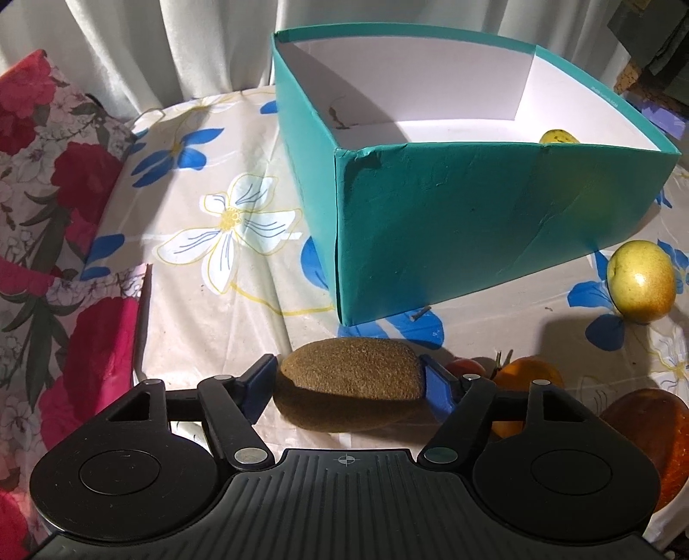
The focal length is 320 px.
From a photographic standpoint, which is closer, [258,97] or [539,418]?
[539,418]

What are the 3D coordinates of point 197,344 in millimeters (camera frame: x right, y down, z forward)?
(-84, 34, 168)

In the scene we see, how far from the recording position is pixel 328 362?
0.407 ft

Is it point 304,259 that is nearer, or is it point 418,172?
point 418,172

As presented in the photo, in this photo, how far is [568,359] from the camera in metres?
0.161

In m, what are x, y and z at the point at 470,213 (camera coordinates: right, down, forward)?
(0.050, -0.028, 0.119)

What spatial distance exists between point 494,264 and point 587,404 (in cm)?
10.8

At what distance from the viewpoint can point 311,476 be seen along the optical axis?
55 mm

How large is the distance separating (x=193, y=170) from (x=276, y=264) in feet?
0.474

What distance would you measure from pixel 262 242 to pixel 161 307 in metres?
0.079

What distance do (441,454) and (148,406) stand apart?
0.083 meters

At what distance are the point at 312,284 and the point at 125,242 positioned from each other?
0.163 meters

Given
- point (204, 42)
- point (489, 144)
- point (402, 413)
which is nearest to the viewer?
point (489, 144)

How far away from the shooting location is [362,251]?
0.124m

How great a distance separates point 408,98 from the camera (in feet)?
0.908

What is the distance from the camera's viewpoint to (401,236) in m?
0.122

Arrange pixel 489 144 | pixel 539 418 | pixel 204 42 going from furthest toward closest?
pixel 204 42 → pixel 489 144 → pixel 539 418

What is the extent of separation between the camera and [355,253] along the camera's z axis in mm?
124

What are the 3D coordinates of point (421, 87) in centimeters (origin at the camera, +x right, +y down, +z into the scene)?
(7.6, -19.3, 26.8)

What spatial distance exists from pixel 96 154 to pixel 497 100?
43.1 cm

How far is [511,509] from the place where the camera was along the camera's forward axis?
0.041m

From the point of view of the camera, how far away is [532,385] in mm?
87

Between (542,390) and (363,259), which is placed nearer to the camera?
(542,390)
